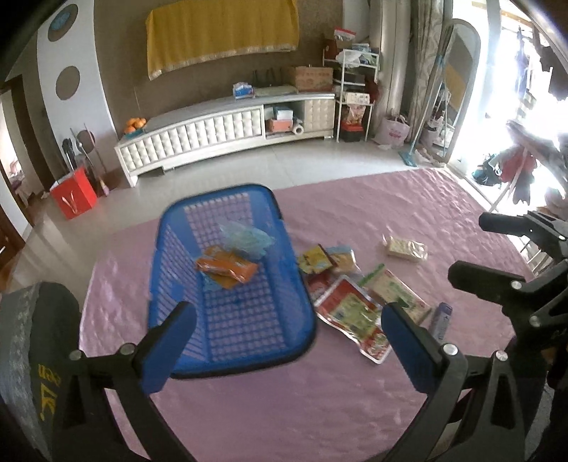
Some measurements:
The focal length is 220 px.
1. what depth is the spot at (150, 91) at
1.108 m
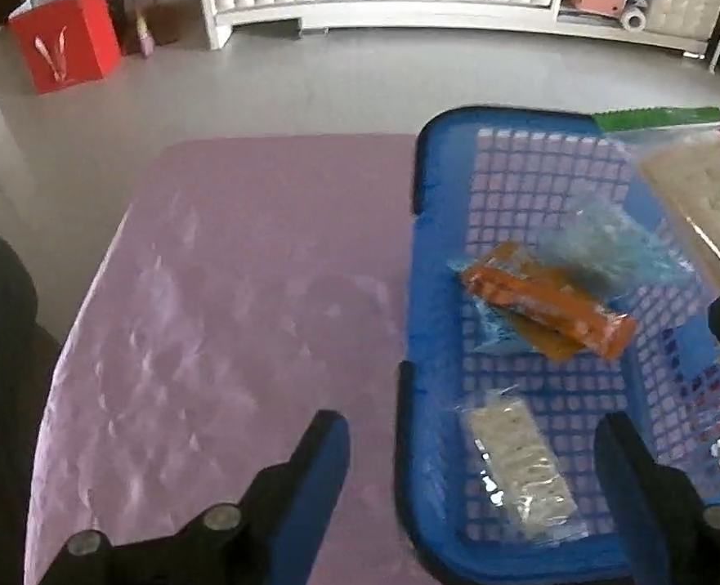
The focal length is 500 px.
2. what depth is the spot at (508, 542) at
0.244 m
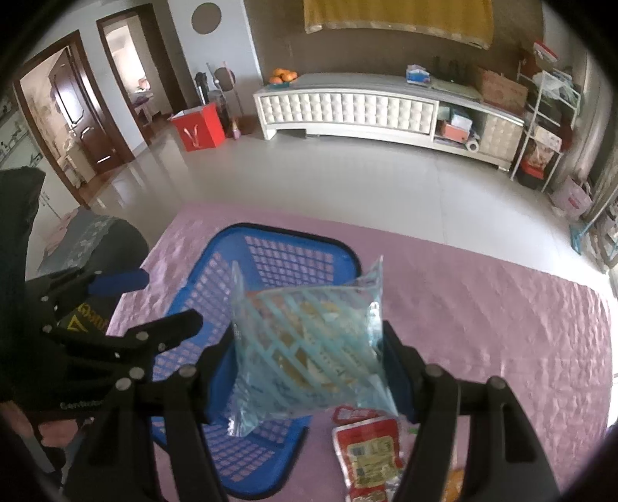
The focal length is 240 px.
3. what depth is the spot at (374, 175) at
1.122 m
